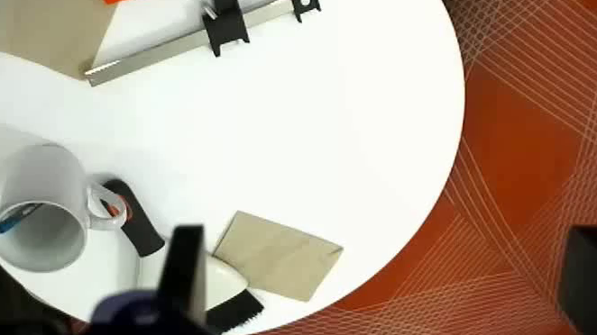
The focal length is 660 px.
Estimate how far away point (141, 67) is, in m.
0.696
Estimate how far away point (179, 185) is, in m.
0.794
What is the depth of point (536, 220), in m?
1.275
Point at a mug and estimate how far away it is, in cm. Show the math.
Position in the image: (45, 220)
Edges: (6, 260), (86, 174)
Span in the image = √((86 − 6)² + (260 − 174)²) = 117 px
Real span ≈ 12.3 cm
Distance = focal length × real span ÷ span in the image = 660 × 12.3 ÷ 117 = 69.4 cm
